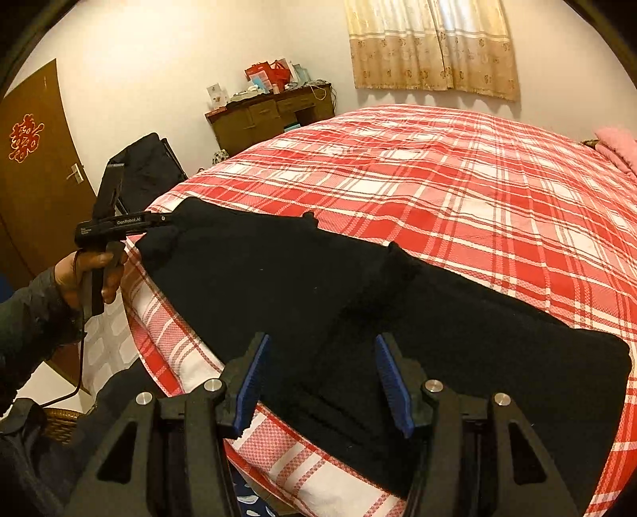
<question>Depth ordering question: the surface at (429, 119) in front of the surface at (215, 136) relative to the camera? Yes or no?</question>
<answer>yes</answer>
<question>Find any black soft fabric pants. Give the pixel, then the depth in inches.</question>
<answer>(358, 302), 6.9 inches</answer>
<question>Can you measure the surface at (144, 121) to the surface at (311, 465), in inches?</question>
<answer>88.3 inches</answer>
<question>Point to a red-and-white plaid cover, then give the depth in inches.</question>
<answer>(458, 187), 11.5 inches</answer>
